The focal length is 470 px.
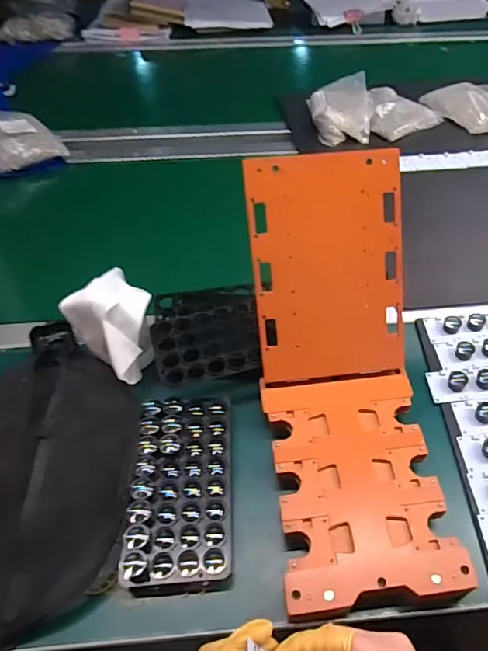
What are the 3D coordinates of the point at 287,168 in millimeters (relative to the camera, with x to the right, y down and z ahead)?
(46, -157, 490)

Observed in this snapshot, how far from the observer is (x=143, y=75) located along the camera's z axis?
1307 millimetres

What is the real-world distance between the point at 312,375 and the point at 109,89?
1075 mm

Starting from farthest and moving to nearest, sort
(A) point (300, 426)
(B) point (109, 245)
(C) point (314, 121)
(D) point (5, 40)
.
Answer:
1. (D) point (5, 40)
2. (B) point (109, 245)
3. (C) point (314, 121)
4. (A) point (300, 426)

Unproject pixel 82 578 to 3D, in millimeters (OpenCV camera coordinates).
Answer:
(-154, 244, 454)

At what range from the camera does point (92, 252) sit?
1.074m

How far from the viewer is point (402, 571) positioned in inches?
15.52

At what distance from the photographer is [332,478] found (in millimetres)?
460

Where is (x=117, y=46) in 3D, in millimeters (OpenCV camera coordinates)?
(-311, -694, 1283)

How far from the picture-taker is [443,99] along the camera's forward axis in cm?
97.8

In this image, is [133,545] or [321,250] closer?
[133,545]

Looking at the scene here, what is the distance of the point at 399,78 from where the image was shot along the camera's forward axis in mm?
1298

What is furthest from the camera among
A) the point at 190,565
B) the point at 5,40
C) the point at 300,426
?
the point at 5,40

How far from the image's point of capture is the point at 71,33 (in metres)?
1.330

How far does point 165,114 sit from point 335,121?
2.013 ft

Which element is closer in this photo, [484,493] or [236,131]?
[484,493]

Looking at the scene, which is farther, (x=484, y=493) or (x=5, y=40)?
(x=5, y=40)

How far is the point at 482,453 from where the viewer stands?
1.597ft

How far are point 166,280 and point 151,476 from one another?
2.337ft

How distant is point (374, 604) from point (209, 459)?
214 millimetres

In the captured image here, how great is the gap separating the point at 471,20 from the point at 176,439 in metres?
1.458

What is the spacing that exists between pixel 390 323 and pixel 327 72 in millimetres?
1061

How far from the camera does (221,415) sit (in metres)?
0.534
